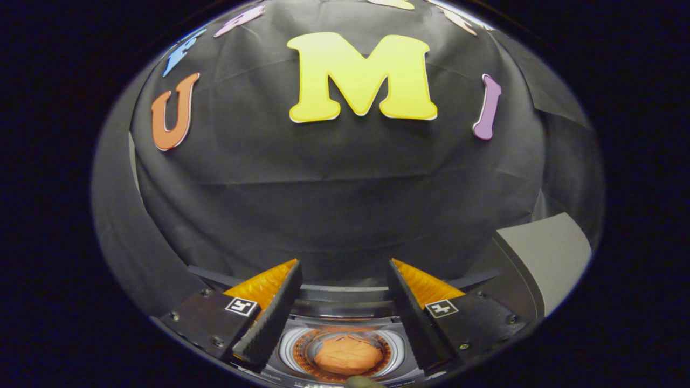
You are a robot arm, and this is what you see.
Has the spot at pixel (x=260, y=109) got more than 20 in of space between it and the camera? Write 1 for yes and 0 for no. 0
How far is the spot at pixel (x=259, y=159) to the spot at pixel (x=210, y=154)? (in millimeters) approximately 174 mm
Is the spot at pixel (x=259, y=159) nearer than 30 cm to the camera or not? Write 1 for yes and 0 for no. 0
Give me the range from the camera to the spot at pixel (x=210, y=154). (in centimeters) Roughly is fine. approximately 36 cm
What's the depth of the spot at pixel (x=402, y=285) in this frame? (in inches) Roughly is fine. approximately 4 in
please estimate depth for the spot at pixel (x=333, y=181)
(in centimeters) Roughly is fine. approximately 45 cm
